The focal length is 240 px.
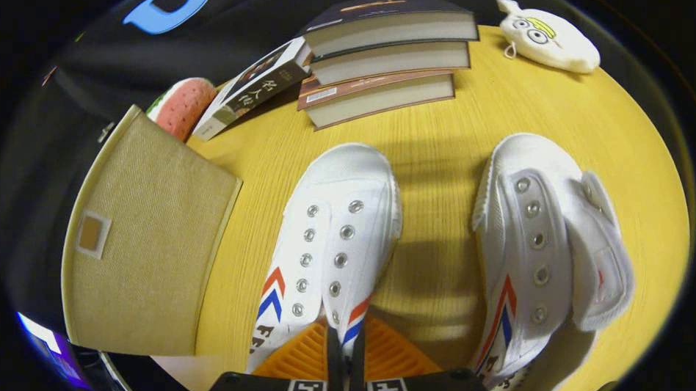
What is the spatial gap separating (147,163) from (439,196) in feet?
0.880

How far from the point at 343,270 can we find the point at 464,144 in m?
0.171

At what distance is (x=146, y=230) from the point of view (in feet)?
0.551

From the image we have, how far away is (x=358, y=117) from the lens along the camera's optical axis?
266 millimetres

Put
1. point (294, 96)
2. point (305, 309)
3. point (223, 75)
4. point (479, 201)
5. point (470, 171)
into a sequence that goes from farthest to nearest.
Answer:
point (223, 75)
point (294, 96)
point (470, 171)
point (479, 201)
point (305, 309)

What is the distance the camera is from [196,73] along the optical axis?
611 millimetres

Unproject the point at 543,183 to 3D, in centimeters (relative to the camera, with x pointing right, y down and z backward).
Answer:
(10.9, -1.2, -10.3)

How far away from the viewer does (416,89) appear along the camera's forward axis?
230 millimetres

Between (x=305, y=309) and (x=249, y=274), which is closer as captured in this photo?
(x=305, y=309)

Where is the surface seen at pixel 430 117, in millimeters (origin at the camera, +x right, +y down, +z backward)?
(87, -97, -234)

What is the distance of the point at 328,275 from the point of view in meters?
0.132

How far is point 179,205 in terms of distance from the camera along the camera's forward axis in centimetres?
20.6

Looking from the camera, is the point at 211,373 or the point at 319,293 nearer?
the point at 319,293

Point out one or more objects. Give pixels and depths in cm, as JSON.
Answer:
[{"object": "yellow wooden counter", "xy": [437, 153], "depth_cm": 20.9}, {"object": "beige fabric storage box", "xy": [147, 240], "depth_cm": 16.8}]

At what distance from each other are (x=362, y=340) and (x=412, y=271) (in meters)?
0.082

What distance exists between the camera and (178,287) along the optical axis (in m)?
0.193

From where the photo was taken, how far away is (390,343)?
0.097m

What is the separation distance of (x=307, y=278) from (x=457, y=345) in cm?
12.0
